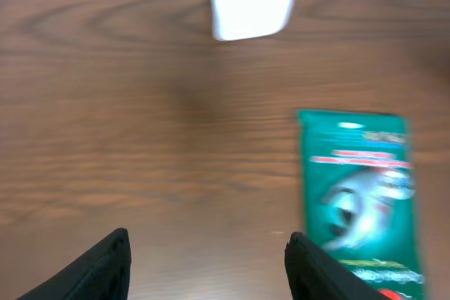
Q: How much do the fingers need to go left or right to get in line with the green packet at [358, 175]? Round it.
A: right 18 cm
Q: What's the forward offset of the green packet from the fingertips along the tool axis? Round it.
A: 21 cm
